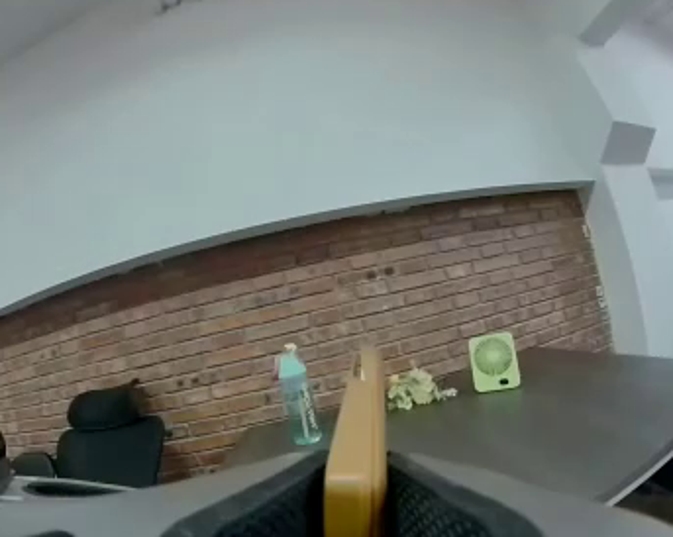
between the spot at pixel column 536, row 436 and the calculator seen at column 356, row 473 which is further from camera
the spot at pixel column 536, row 436
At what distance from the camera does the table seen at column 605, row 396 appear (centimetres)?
45.4 cm
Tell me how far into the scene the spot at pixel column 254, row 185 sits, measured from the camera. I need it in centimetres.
101.8 cm
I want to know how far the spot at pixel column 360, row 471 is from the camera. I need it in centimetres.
7.7 cm
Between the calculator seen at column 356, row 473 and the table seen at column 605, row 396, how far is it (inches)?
28.3 in
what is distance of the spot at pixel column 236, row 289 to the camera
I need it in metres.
1.083 m
